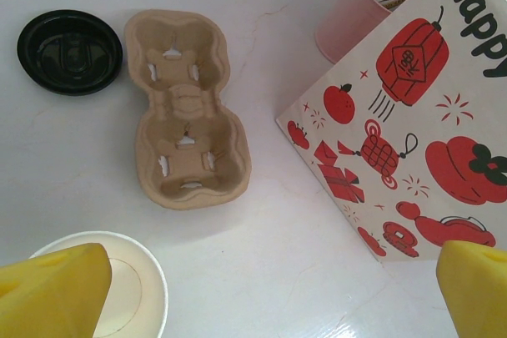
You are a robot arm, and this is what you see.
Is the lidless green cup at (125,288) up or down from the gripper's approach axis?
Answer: down
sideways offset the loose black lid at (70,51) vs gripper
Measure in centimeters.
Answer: 20.6 left
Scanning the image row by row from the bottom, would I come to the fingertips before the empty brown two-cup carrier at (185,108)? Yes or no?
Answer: yes
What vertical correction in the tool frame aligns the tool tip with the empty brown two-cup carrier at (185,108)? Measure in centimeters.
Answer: 4.1 down
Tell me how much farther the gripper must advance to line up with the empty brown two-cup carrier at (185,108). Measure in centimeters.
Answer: 22.9
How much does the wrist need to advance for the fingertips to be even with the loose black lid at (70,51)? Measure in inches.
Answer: 10.6
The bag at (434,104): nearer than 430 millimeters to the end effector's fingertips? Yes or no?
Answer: yes
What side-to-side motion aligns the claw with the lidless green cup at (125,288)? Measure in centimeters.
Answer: 12.4 left
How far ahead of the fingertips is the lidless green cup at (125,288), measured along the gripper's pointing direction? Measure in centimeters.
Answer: 12.5
